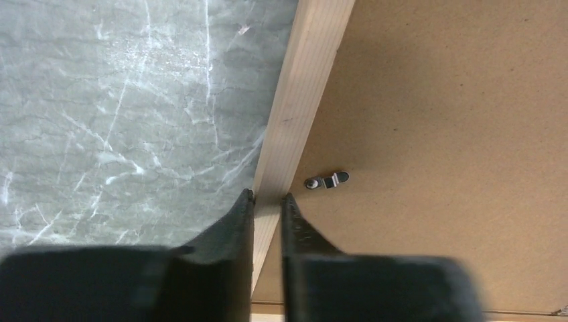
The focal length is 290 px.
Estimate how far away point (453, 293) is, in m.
0.031
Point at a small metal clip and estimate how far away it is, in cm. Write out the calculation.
Location: (337, 178)
Opposite edges: (305, 186), (349, 176)
Span in pixels = √((349 - 305)² + (186 - 176)²) = 45 px
True span ≈ 2.5 cm
Depth = focal length × true span / span in pixels = 290 × 2.5 / 45 = 16.1 cm
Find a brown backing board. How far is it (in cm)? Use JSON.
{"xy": [441, 123], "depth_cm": 14.4}
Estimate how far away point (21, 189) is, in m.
0.159
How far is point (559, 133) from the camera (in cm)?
15.1
